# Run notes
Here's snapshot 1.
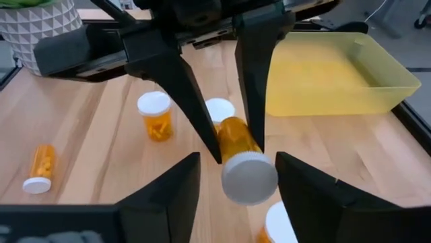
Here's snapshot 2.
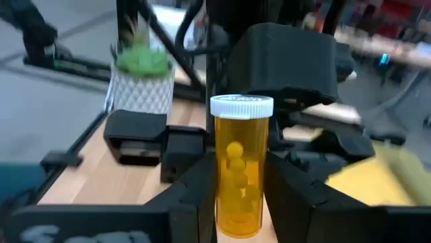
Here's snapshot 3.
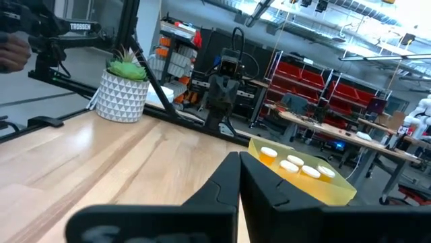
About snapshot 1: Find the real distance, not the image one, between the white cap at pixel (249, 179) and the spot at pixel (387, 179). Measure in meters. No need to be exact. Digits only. 0.31
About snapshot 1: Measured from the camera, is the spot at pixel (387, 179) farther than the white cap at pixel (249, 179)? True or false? True.
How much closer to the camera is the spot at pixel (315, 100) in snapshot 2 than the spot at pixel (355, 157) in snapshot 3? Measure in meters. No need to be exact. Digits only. 3.64
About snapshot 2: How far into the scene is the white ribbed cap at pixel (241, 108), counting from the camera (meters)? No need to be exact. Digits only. 0.08
